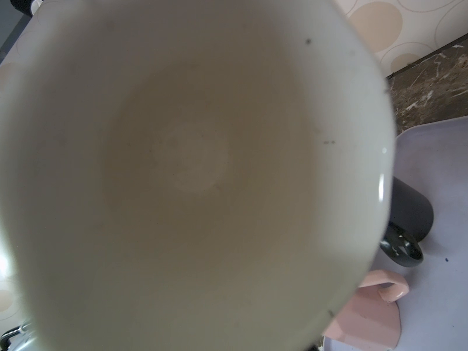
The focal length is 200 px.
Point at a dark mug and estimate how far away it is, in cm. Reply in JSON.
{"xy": [411, 218], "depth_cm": 24.7}
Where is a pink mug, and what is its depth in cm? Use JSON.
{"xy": [364, 325], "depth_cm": 22.8}
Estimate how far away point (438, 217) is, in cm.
25.3
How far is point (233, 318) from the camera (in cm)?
6.4
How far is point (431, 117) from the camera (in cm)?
31.8
